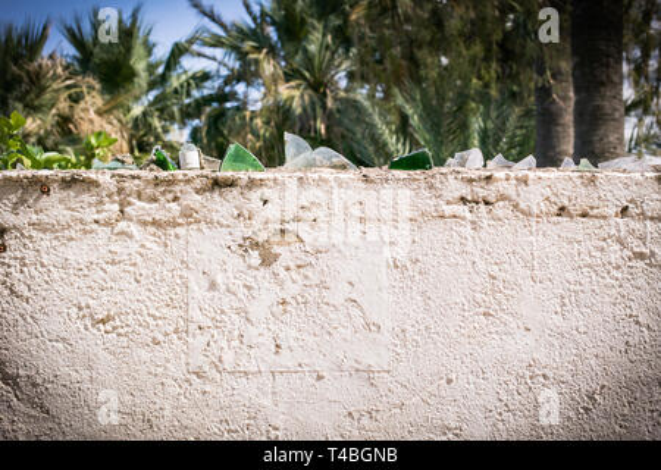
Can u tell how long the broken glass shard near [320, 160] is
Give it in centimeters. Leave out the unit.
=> 8.7
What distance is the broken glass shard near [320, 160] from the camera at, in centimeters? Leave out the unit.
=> 84.1
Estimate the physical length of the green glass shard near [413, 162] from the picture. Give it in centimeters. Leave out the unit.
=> 5.3
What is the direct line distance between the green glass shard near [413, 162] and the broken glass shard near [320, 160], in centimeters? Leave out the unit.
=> 12.1
